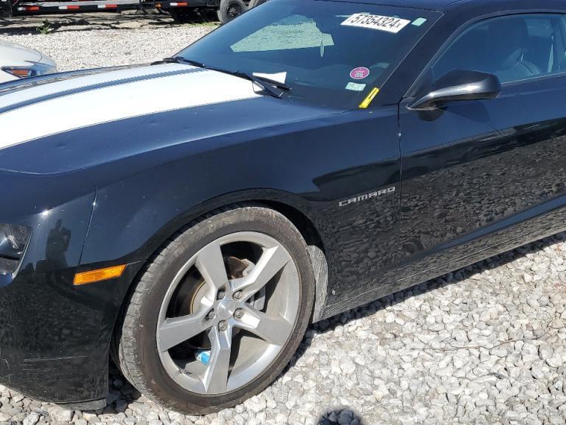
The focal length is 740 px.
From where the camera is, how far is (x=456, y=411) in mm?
2938

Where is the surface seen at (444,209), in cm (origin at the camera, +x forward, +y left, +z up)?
(330, -72, 1)

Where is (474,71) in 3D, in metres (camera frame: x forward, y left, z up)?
(3.21, -0.84, 0.61)

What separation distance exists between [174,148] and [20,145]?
579 mm

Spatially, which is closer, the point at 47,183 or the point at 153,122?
the point at 47,183

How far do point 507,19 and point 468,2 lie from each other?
0.86 ft

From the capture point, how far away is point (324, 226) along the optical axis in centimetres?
290

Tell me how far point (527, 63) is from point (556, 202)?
738 millimetres

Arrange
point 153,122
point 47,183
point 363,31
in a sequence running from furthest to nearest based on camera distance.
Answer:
1. point 363,31
2. point 153,122
3. point 47,183

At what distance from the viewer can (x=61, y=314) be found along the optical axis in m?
2.37

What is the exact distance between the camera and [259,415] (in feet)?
9.43

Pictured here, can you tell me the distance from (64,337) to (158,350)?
33 centimetres

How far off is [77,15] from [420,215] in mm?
21485

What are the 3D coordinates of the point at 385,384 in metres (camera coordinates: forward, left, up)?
(3.11, -0.43, -0.72)

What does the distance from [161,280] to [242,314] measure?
430mm

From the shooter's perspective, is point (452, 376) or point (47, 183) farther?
point (452, 376)

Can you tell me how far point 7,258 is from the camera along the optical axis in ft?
7.74

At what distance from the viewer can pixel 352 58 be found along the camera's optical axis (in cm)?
336

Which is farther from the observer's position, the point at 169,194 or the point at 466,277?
the point at 466,277

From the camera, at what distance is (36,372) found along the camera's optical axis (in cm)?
245

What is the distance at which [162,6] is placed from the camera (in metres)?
18.1

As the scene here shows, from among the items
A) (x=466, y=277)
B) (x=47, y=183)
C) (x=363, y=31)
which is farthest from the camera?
(x=466, y=277)

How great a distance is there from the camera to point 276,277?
9.49 ft
